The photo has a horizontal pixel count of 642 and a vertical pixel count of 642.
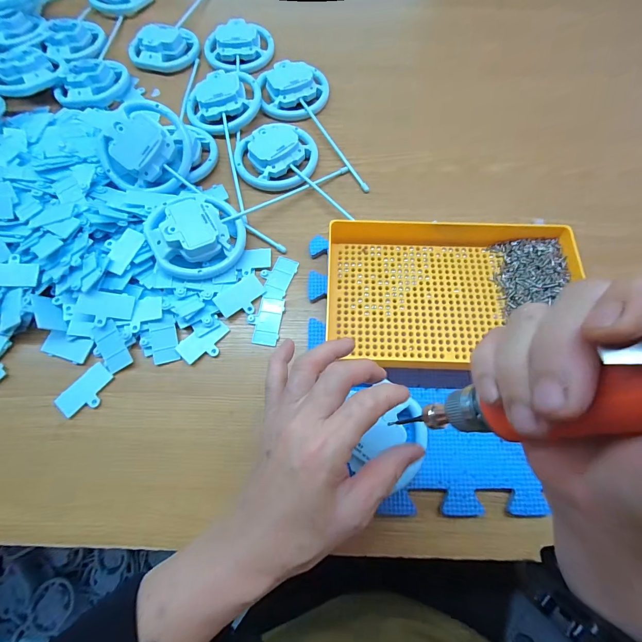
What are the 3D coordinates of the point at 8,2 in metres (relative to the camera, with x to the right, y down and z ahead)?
(-0.477, -0.486, 0.501)

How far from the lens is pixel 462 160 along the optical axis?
1.413ft

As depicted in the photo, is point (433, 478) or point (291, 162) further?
point (291, 162)

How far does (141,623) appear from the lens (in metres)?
0.17

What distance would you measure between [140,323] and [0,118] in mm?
395

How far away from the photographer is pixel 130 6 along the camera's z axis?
0.56 metres

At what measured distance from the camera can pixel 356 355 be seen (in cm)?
31.0

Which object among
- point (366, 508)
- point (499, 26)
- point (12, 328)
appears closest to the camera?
point (366, 508)

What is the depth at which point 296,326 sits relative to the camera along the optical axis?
13.56 inches

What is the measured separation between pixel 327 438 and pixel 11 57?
682 mm

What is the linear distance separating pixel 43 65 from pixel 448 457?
727 mm

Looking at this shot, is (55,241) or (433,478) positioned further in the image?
(55,241)

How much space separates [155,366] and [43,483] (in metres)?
0.13

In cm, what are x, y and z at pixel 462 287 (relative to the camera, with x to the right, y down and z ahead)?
(14.5, -3.5, 33.6)

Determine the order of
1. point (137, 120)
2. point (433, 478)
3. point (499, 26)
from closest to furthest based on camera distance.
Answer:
point (433, 478)
point (137, 120)
point (499, 26)

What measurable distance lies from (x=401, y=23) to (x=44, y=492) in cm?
92.7

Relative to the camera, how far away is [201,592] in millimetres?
171

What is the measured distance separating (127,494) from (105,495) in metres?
0.02

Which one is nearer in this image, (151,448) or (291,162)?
(151,448)

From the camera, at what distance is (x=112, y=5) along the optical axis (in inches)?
21.81

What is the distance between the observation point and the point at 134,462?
11.89 inches

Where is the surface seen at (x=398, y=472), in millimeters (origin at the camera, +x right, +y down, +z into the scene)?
(47, 93, 201)

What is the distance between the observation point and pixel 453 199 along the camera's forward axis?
408 millimetres
